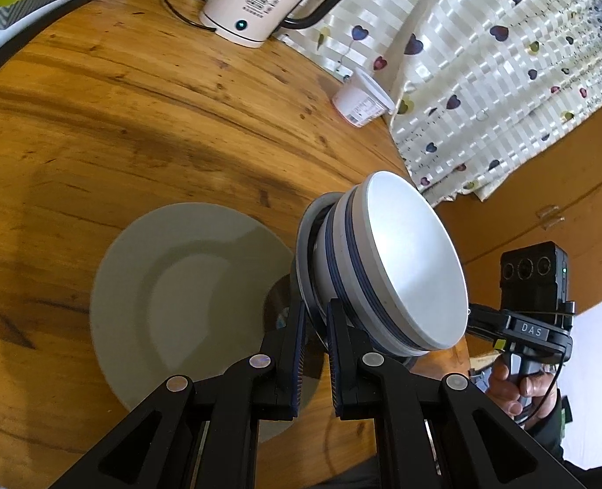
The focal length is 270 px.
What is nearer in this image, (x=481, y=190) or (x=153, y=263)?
(x=153, y=263)

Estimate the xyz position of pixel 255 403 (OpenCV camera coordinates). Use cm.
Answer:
(-1.3, 4.4, 6.5)

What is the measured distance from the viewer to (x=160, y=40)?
0.25 metres

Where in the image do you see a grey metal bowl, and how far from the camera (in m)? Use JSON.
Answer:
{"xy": [306, 251], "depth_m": 0.132}

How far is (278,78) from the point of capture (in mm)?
395

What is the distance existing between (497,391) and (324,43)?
2.566 feet

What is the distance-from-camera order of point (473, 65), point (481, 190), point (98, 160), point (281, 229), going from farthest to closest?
1. point (481, 190)
2. point (473, 65)
3. point (281, 229)
4. point (98, 160)

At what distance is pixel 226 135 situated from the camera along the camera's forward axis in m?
0.26

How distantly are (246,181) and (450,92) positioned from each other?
74.1 cm

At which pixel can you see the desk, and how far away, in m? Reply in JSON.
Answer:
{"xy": [140, 128], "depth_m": 0.190}

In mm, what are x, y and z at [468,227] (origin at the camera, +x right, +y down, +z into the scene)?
(733, -73, 1018)

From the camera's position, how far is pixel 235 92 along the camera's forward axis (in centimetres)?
29.9

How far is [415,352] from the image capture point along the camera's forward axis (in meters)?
0.12

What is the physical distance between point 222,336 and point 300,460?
11.9 cm

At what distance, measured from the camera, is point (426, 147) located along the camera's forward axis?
971 millimetres

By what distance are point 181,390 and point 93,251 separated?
12.6 centimetres

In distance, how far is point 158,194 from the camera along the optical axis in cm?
18.2

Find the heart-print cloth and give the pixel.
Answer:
(515,57)

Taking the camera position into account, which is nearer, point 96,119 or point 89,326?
point 89,326

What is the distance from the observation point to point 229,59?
1.074ft
